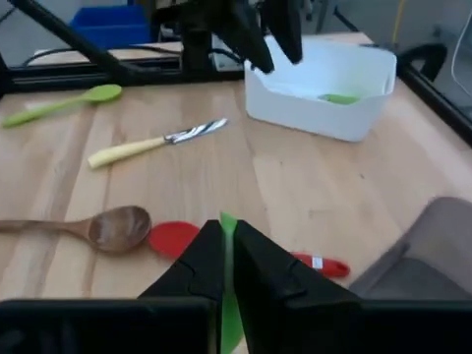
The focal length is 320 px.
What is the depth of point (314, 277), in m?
0.066
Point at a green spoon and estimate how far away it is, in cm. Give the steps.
Position in the image: (105, 92)
Opposite edges: (4, 120), (121, 88)
Apparent size = √((121 - 4)² + (120 - 88)²) = 121 px
Physical size ≈ 19.6 cm
Depth = focal length · physical size / apparent size = 320 · 19.6 / 121 = 51.8 cm
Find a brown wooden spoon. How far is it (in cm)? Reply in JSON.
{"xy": [116, 230], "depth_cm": 33.7}
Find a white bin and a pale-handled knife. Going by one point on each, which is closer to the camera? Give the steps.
White bin: at (343, 69), depth ≈ 50.4 cm
Pale-handled knife: at (109, 155), depth ≈ 43.3 cm
Compare the depths: 43.3 < 50.4
Closer to the camera: pale-handled knife
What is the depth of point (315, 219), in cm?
35.8
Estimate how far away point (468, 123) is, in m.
0.443
